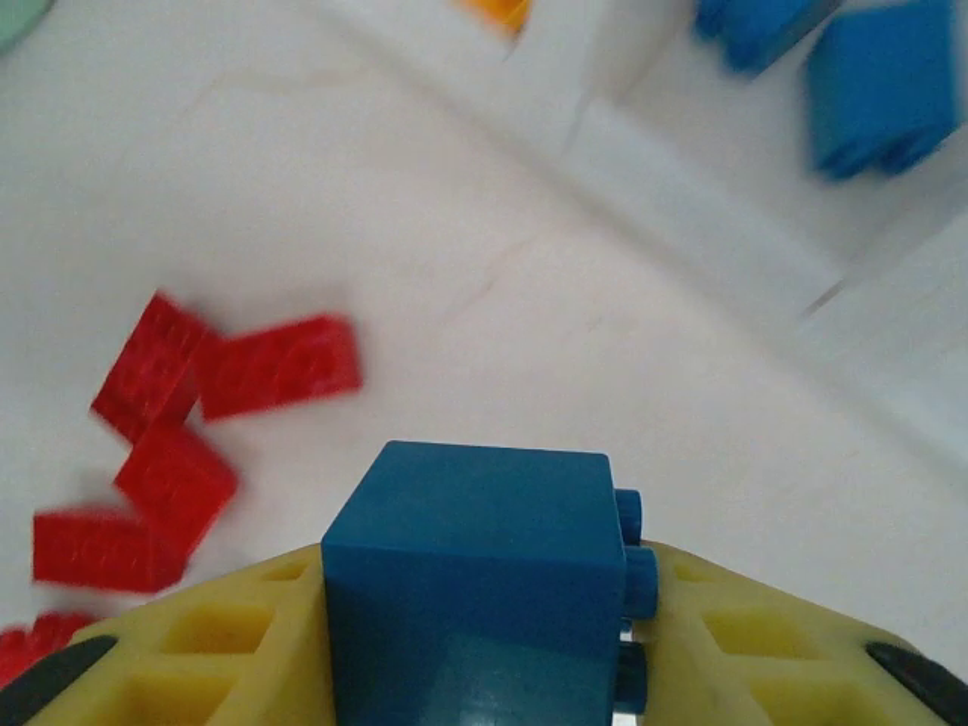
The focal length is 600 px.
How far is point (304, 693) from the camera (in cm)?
6.5
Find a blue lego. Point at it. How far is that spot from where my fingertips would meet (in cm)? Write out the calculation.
Where the fingertips would meet: at (489, 575), depth ≈ 9.4 cm
Blue lego: at (486, 578), depth ≈ 7.5 cm
Ahead = object depth − fingertip depth = 7.5 − 9.4 = -1.9 cm
Right of the fingertips ≈ -0.1 cm
Down from the fingertips ≈ -0.7 cm
Total distance = √(ahead² + right² + down²) = √((-1.9)² + (-0.1)² + (-0.7)²) = 2.0 cm
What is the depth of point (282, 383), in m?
0.233
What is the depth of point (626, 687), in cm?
8.1
